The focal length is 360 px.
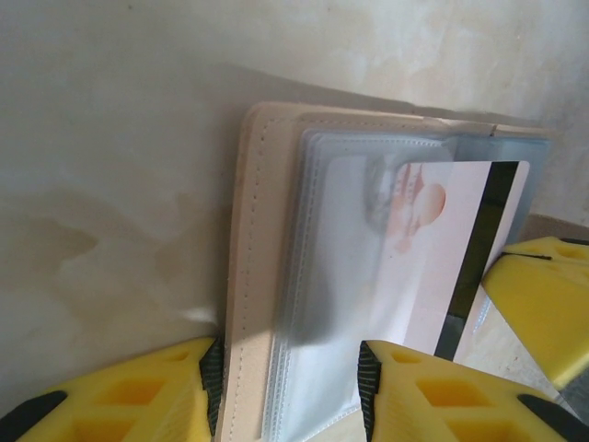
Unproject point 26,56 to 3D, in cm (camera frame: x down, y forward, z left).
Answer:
(-2.4, 5.2, 3.8)

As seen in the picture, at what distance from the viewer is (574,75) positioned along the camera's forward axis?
0.526ft

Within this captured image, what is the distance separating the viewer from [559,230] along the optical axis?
0.584ft

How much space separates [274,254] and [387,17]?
0.064m

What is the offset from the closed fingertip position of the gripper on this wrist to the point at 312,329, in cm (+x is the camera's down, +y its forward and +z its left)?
(-0.6, 0.4, -0.6)

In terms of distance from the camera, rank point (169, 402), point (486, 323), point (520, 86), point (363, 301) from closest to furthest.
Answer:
point (169, 402), point (363, 301), point (520, 86), point (486, 323)

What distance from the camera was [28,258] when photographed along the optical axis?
0.061 metres

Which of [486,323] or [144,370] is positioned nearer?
[144,370]

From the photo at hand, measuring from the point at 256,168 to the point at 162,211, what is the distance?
2.1 centimetres

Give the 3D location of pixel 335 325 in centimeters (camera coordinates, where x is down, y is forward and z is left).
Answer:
(2.9, 10.3, -1.3)

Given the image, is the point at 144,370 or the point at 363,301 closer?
the point at 144,370

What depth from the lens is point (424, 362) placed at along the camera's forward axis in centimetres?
7.5

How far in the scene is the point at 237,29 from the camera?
2.67 inches

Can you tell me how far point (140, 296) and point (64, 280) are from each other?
1.5cm

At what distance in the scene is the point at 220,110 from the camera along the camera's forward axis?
0.072 meters

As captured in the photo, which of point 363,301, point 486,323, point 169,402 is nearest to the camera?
point 169,402

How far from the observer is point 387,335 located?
127 mm

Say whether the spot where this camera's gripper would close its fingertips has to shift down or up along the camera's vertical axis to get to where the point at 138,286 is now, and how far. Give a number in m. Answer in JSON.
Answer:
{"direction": "up", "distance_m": 0.021}

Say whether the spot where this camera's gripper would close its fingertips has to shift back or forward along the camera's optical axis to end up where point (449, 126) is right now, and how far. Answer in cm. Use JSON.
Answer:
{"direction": "forward", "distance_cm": 1.9}

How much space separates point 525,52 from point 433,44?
5.6 cm

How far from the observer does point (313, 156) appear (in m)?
0.079

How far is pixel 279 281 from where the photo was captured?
8.6cm

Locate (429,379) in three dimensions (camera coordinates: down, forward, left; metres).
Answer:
(0.030, 0.069, -0.027)

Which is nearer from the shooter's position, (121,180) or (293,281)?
(121,180)

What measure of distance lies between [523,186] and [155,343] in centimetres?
15.4

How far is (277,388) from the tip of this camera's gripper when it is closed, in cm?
1.2

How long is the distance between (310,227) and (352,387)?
0.224ft
